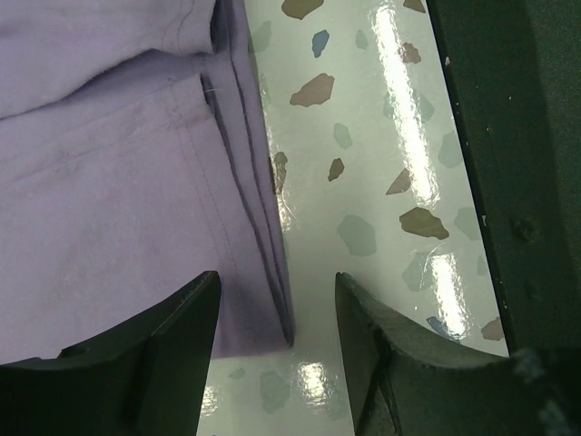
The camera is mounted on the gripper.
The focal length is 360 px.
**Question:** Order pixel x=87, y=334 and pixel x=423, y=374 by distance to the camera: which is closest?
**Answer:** Pixel x=423, y=374.

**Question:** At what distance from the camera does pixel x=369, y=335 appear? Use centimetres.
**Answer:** 9 centimeters.

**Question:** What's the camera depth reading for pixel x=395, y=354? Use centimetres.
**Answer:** 7 centimeters.

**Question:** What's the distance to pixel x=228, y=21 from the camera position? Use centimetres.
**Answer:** 16 centimeters.

